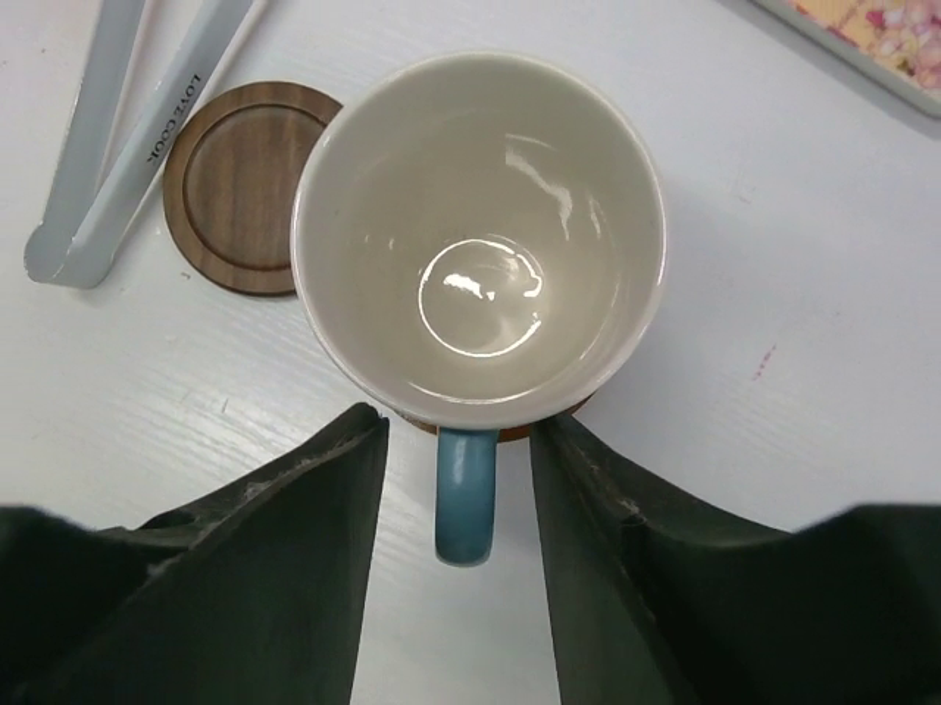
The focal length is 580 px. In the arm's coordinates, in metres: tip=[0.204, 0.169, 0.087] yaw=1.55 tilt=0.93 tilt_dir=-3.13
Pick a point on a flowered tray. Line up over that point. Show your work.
Flowered tray: pixel (890, 37)
Going straight down, the gripper lands at: (457, 420)
Error right in the image: about 0.171 m
Error up in the image: about 0.151 m
Image right, in the arm's axes = (cos(yaw), sin(yaw)) = (cos(1.55), sin(1.55)) = (0.021, 1.000)
Image up, in the arm's axes = (-sin(yaw), cos(yaw)) = (-1.000, 0.021)
Move = error right * image right + error up * image up = 0.171 * (0.021, 1.000) + 0.151 * (-1.000, 0.021) = (-0.147, 0.174) m
New position = tip + move = (0.204, 0.169) + (-0.147, 0.174) = (0.057, 0.343) m
Length of the move = sqrt((-0.147)^2 + 0.174^2) = 0.228 m
Lined up before moving (within 0.02 m)? 0.228 >= 0.02, so no
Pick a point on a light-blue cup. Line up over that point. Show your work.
Light-blue cup: pixel (478, 228)
Going straight down, the gripper lands at: (457, 420)
Error right in the image: about 0.006 m
Error up in the image: about 0.051 m
Image right, in the arm's axes = (cos(yaw), sin(yaw)) = (cos(1.55), sin(1.55)) = (0.021, 1.000)
Image up, in the arm's axes = (-sin(yaw), cos(yaw)) = (-1.000, 0.021)
Move = error right * image right + error up * image up = 0.006 * (0.021, 1.000) + 0.051 * (-1.000, 0.021) = (-0.051, 0.007) m
New position = tip + move = (0.204, 0.169) + (-0.051, 0.007) = (0.153, 0.176) m
Length of the move = sqrt((-0.051)^2 + 0.007^2) = 0.051 m
Lined up before moving (within 0.02 m)? 0.051 >= 0.02, so no
